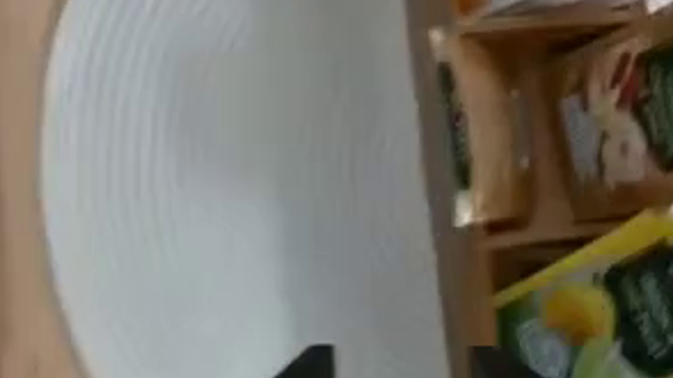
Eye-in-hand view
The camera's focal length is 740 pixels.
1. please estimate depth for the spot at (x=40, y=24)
Approx. 304 mm
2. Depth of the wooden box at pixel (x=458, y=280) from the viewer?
Approx. 287 mm
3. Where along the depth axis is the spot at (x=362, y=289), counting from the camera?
Approx. 307 mm
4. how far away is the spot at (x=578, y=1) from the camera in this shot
Approx. 267 mm
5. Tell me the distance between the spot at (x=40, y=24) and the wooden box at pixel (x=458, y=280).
Approx. 194 mm
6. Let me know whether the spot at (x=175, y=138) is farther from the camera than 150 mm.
Yes
